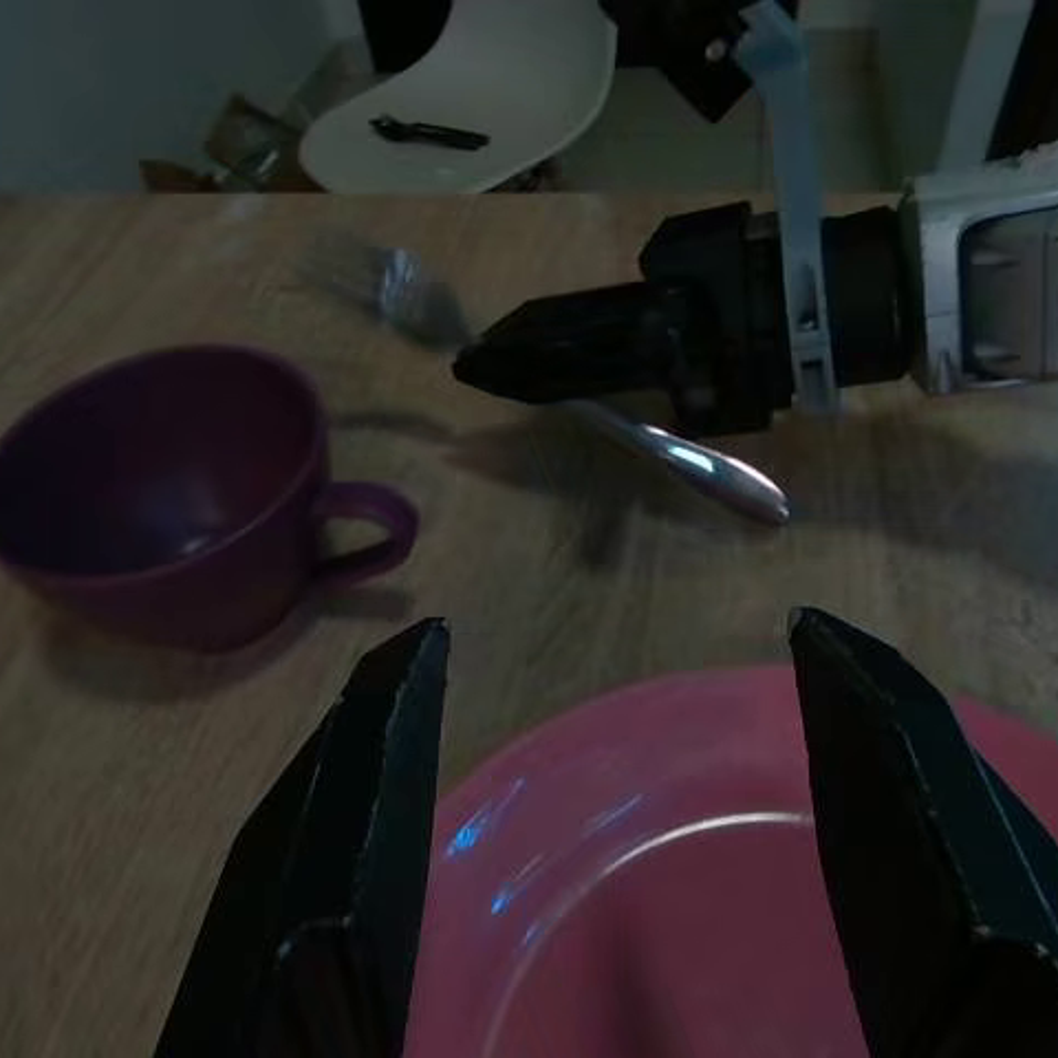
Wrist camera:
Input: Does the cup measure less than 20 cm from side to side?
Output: yes
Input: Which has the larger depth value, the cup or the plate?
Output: cup
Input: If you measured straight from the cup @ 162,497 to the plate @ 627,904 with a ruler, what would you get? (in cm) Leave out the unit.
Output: 20.6
